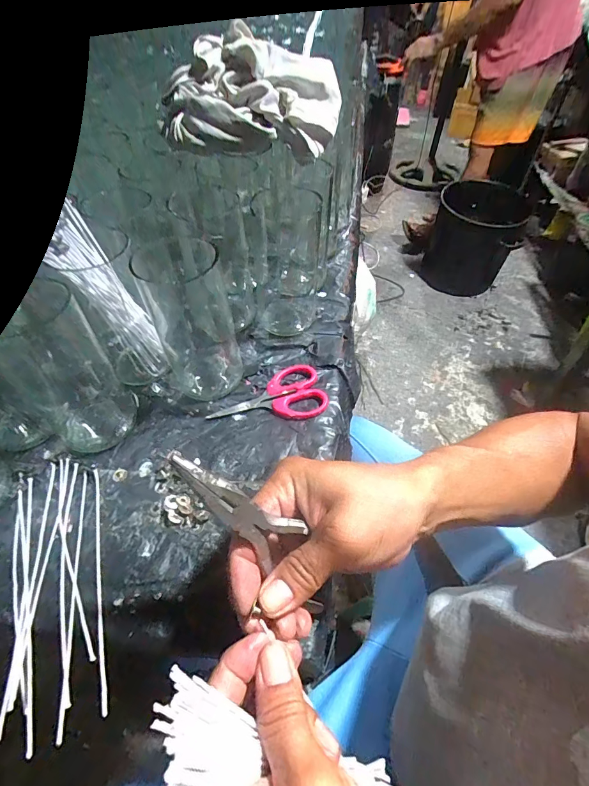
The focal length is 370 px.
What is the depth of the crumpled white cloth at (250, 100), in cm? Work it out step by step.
Endpoints: (161, 100), (342, 100)
Actual span ≈ 21.1 cm
Apparent span = 342 - 161 = 181 px
Distance from the camera = focal length × actual span / apparent span = 370 × 21.1 / 181 = 43.1 cm
